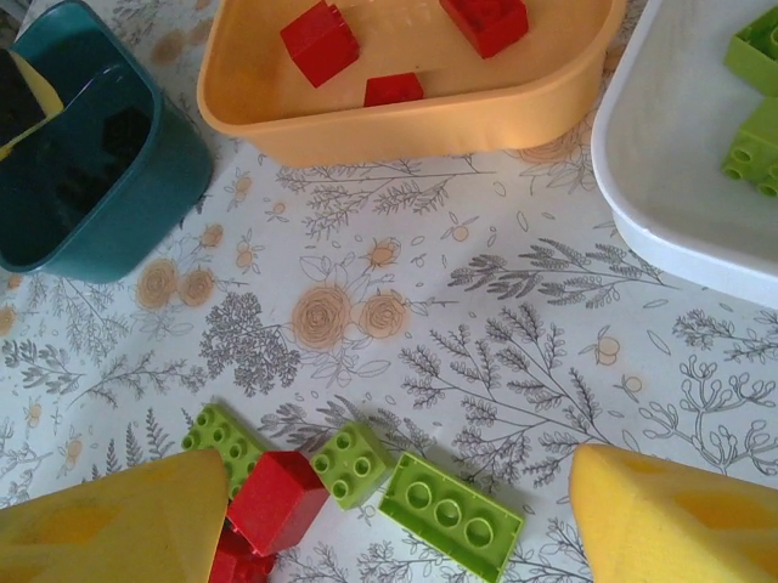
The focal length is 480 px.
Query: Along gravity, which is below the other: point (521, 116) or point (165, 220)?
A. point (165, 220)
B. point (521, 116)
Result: A. point (165, 220)
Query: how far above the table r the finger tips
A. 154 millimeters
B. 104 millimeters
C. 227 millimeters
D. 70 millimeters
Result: A. 154 millimeters
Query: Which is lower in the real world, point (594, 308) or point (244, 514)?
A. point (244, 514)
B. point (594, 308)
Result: B. point (594, 308)
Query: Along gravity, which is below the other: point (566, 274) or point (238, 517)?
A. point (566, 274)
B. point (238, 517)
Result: A. point (566, 274)
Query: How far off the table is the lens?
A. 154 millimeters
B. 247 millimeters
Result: B. 247 millimeters
